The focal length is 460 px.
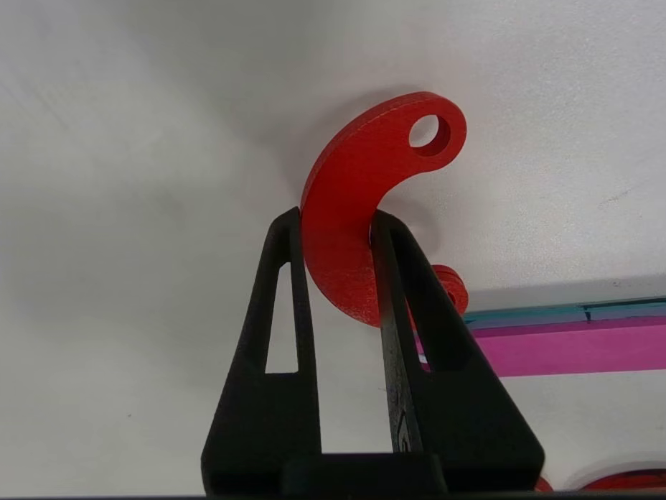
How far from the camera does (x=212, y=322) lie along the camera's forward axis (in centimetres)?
18.9

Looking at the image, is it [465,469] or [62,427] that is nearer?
[465,469]

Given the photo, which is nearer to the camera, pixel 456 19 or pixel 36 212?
pixel 456 19

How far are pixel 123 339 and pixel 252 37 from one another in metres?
0.15

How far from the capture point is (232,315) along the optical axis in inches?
7.26

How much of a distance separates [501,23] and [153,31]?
0.302 ft

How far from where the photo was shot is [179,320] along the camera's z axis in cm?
19.0

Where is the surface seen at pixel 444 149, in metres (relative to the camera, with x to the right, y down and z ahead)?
(0.029, -0.026, 0.123)

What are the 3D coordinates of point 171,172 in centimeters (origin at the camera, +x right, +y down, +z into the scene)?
(-5.4, -2.6, 15.0)

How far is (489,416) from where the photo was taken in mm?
73

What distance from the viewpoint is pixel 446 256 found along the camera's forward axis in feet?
0.51

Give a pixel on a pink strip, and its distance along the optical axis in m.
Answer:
[603,343], 0.152 m

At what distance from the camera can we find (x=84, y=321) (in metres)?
0.20

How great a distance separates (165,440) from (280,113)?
19.6 cm

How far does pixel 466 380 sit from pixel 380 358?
10.9 centimetres

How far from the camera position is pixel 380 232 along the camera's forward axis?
0.12m

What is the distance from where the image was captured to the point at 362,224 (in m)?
0.13
